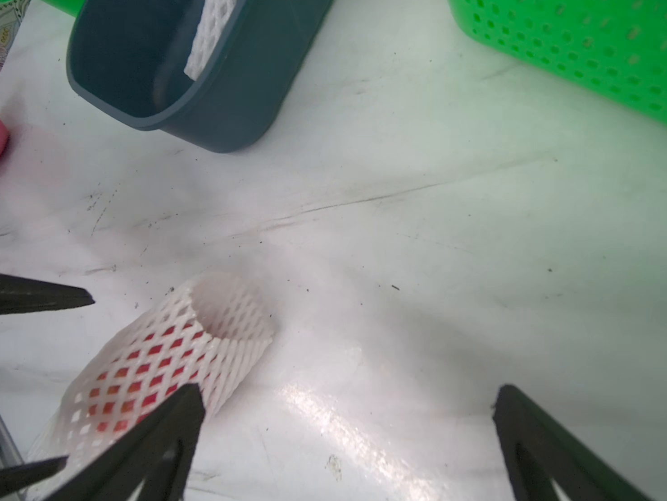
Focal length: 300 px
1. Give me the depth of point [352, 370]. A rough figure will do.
The camera is 17 centimetres from point [352, 370].
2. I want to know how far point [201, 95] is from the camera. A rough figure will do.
The depth is 16 centimetres.
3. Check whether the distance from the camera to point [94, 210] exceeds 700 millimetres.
No
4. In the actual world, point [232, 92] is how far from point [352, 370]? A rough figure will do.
The distance is about 16 centimetres.
